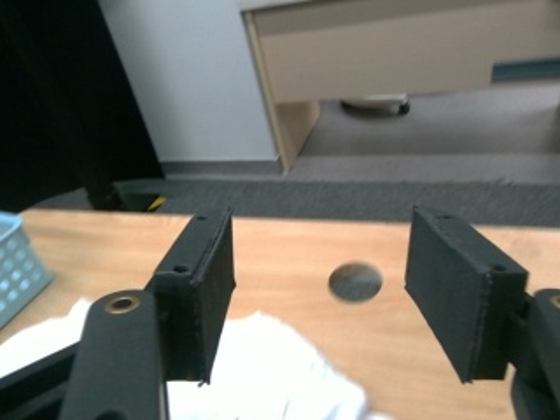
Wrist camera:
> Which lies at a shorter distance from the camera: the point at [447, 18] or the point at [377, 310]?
That's the point at [377, 310].
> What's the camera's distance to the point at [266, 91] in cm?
I'd say 141.9 cm.
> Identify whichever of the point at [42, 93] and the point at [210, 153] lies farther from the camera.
I think the point at [210, 153].
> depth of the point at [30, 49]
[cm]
Around 103.5 cm.
